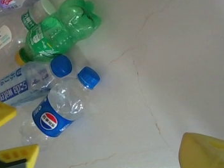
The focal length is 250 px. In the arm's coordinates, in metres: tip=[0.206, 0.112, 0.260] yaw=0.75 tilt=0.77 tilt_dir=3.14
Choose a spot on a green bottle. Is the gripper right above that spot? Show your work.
Green bottle: at (58, 33)
Spot straight below the gripper: (199, 89)
Error right in the picture ≈ -0.172 m
Error up in the picture ≈ 0.072 m
Picture right, in the arm's axes = (cos(yaw), sin(yaw)) = (cos(0.75), sin(0.75)) = (0.732, 0.682)
Picture up, in the arm's axes = (-sin(yaw), cos(yaw)) = (-0.682, 0.732)
Move = error right × picture right + error up × picture up = -0.172 × (0.732, 0.682) + 0.072 × (-0.682, 0.732) = (-0.175, -0.065) m
New position = tip + move = (0.206, 0.112) + (-0.175, -0.065) = (0.031, 0.047) m
Distance to move = √((-0.175)² + (-0.065)²) = 0.187 m
Lined up (within 0.02 m)? 0.187 ≥ 0.02, so no
